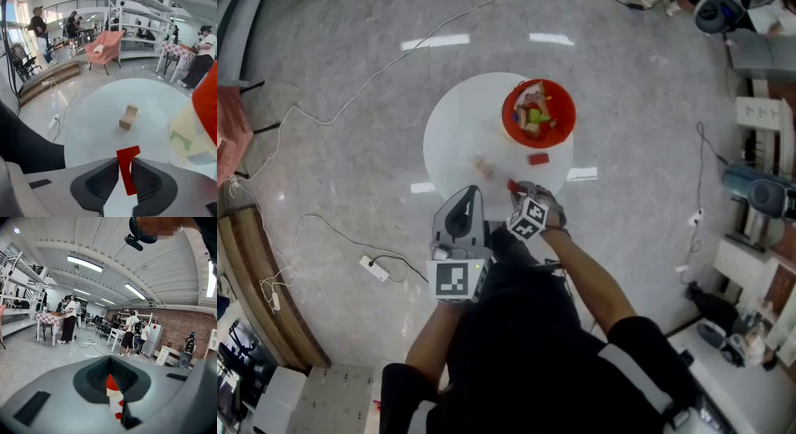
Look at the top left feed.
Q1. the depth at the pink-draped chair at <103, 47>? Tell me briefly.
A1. The distance between the lens and the pink-draped chair at <103, 47> is 125 centimetres.

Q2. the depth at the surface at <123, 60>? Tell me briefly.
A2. The distance between the lens and the surface at <123, 60> is 213 centimetres.

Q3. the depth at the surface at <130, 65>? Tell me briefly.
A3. The distance between the lens and the surface at <130, 65> is 188 centimetres.

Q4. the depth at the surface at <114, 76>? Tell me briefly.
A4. The distance between the lens and the surface at <114, 76> is 159 centimetres.

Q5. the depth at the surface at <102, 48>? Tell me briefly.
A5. The distance between the lens and the surface at <102, 48> is 146 centimetres.

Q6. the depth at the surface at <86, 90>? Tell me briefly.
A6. The distance between the lens and the surface at <86, 90> is 142 centimetres.

